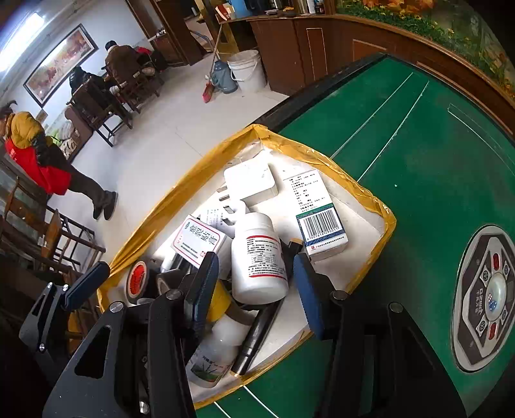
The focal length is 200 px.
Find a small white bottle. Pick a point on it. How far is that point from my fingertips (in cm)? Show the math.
Where the fingertips would meet: at (256, 265), depth: about 12.9 cm
Small white bottle: at (260, 282), depth: about 11.3 cm
Ahead = object depth - fingertip depth = 11.3 - 12.9 = -1.6 cm
Right of the fingertips: about 0.2 cm
Down from the fingertips: about 0.6 cm
Total distance = sqrt(ahead^2 + right^2 + down^2) = sqrt((-1.6)^2 + 0.2^2 + 0.6^2) = 1.7 cm
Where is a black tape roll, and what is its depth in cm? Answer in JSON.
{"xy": [140, 283], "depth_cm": 17.0}
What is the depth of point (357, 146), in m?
0.206
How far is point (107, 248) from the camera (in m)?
1.278
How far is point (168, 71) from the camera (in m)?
2.770
